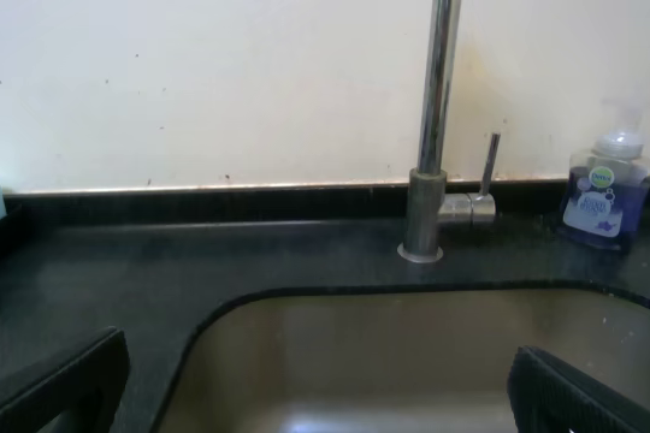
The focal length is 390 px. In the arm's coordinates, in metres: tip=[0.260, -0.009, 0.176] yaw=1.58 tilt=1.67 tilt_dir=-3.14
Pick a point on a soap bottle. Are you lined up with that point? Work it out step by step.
Soap bottle: at (607, 191)
Spot straight below the gripper: below the image
Gap right in the image ≈ 0.244 m
Gap up in the image ≈ 0.276 m
Image right, in the arm's axes = (cos(yaw), sin(yaw)) = (cos(1.58), sin(1.58)) = (-0.009, 1.000)
Image up, in the arm's axes = (-sin(yaw), cos(yaw)) = (-1.000, -0.009)
Move = gap right * image right + gap up * image up = 0.244 * (-0.009, 1.000) + 0.276 * (-1.000, -0.009) = (-0.278, 0.242) m
New position = tip + move = (0.260, -0.009) + (-0.278, 0.242) = (-0.018, 0.233) m
Length of the move = sqrt((-0.278)^2 + 0.242^2) = 0.369 m
Lined up (within 0.02 m)? 0.369 >= 0.02, so no
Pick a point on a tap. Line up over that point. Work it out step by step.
Tap: at (431, 132)
Spot straight below the gripper: below the image
Gap right in the image ≈ 0.075 m
Gap up in the image ≈ 0.264 m
Image right, in the arm's axes = (cos(yaw), sin(yaw)) = (cos(1.58), sin(1.58)) = (-0.009, 1.000)
Image up, in the arm's axes = (-sin(yaw), cos(yaw)) = (-1.000, -0.009)
Move = gap right * image right + gap up * image up = 0.075 * (-0.009, 1.000) + 0.264 * (-1.000, -0.009) = (-0.265, 0.073) m
New position = tip + move = (0.260, -0.009) + (-0.265, 0.073) = (-0.005, 0.064) m
Length of the move = sqrt((-0.265)^2 + 0.073^2) = 0.275 m
Lined up already (within 0.02 m)? 0.275 >= 0.02, so no
